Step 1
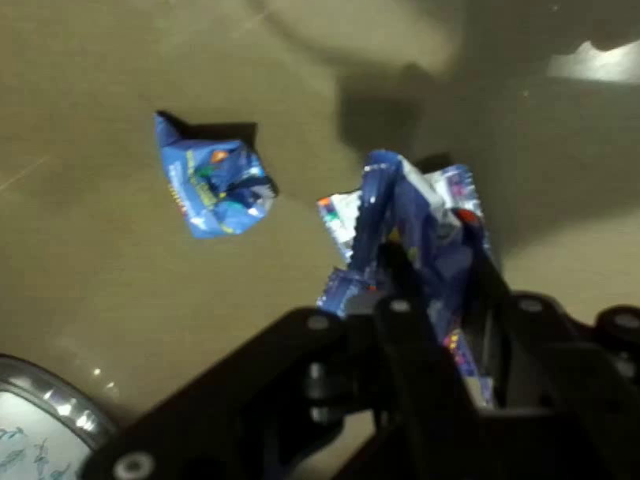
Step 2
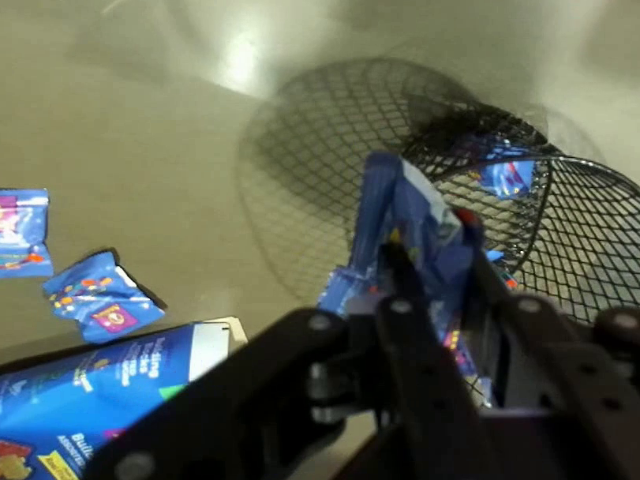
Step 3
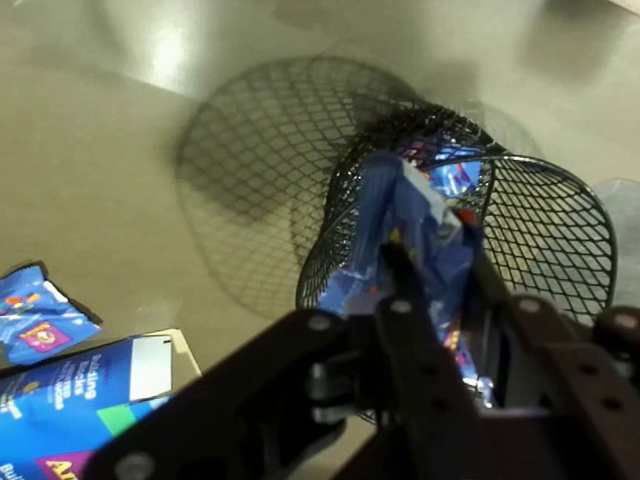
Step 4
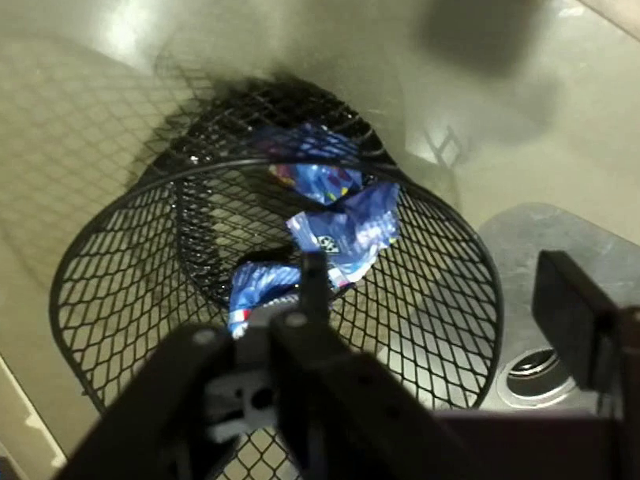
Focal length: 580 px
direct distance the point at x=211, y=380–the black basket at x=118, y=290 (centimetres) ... 24.9
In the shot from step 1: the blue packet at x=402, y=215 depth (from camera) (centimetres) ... 16.6
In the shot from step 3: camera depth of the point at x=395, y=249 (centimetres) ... 16.4
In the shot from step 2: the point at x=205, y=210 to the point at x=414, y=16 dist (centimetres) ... 18.8
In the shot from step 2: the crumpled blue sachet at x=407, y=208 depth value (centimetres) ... 16.6
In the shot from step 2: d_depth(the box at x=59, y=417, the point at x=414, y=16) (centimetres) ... 11.2
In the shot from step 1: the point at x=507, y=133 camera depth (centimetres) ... 22.5
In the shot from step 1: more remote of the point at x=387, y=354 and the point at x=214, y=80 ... point at x=214, y=80
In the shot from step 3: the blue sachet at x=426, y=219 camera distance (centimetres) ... 16.0
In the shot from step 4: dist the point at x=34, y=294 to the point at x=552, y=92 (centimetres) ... 30.9
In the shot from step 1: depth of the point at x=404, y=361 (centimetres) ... 10.1
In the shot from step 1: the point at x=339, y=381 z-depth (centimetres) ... 12.1
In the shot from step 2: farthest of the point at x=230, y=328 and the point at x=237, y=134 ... point at x=230, y=328
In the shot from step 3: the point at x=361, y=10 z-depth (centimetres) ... 32.4
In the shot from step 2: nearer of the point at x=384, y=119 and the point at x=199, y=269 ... point at x=384, y=119
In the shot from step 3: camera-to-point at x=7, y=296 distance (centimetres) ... 39.1
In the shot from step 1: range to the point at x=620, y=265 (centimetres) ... 24.2
